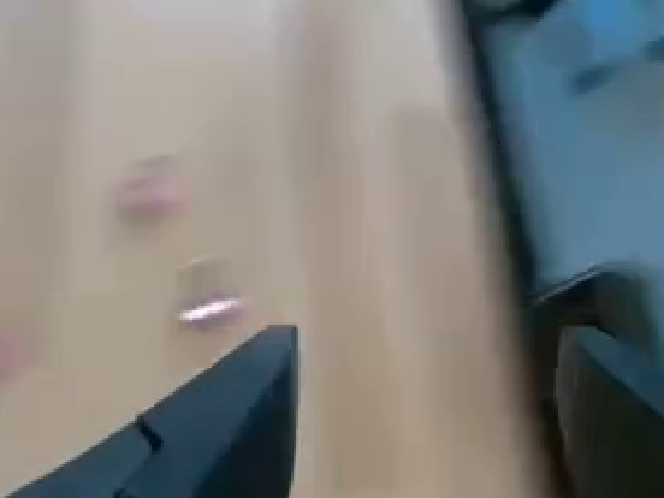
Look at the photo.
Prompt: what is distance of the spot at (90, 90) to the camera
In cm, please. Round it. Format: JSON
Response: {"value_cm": 32}

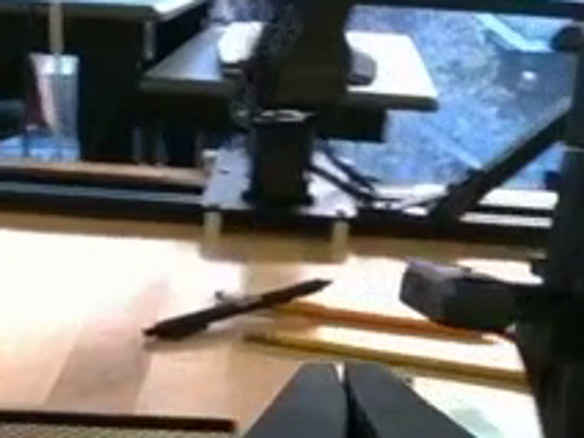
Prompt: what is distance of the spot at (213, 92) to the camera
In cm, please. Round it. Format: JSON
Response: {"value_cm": 112}

